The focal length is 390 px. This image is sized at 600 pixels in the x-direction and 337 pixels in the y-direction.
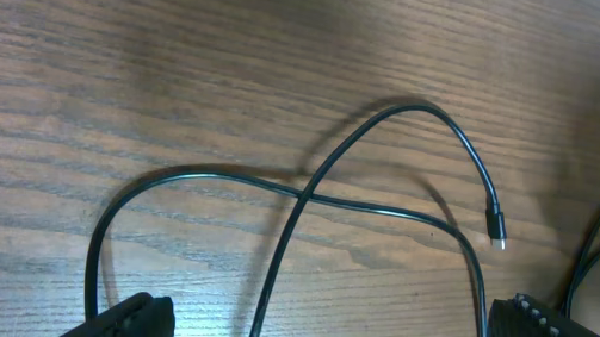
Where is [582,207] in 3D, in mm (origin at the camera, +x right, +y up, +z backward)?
(220, -30, -280)

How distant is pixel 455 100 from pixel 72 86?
210 mm

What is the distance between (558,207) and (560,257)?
3.9 centimetres

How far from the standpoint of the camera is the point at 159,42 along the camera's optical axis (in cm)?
19.3

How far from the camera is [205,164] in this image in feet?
0.658

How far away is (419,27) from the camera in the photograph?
23.4 centimetres

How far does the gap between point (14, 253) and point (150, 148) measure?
0.238ft

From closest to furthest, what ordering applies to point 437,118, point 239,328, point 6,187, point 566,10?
point 6,187 → point 239,328 → point 437,118 → point 566,10

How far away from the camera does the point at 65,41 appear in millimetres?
182

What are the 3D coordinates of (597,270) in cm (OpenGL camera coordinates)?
(24.0, -8.3, -28.8)

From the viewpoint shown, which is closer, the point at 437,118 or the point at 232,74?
the point at 232,74

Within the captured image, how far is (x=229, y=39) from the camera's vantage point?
20.2cm

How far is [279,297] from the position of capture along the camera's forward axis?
214 millimetres

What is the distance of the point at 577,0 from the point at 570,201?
0.495ft

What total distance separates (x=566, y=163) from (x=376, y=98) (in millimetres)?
166

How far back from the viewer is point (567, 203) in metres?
0.275

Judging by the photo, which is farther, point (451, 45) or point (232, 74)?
point (451, 45)

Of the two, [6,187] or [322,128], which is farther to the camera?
[322,128]

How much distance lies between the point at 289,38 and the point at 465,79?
119 mm

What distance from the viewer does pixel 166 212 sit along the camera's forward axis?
19.6cm

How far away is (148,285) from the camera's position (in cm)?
19.4

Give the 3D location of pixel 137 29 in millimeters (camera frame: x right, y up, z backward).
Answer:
(-75, 65, -190)

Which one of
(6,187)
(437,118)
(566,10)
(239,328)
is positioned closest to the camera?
(6,187)
